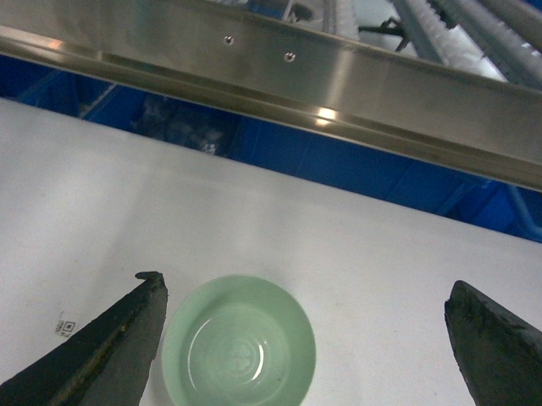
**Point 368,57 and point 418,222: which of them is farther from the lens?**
point 418,222

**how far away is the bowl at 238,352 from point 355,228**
19.4 cm

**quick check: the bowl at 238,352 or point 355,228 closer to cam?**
the bowl at 238,352

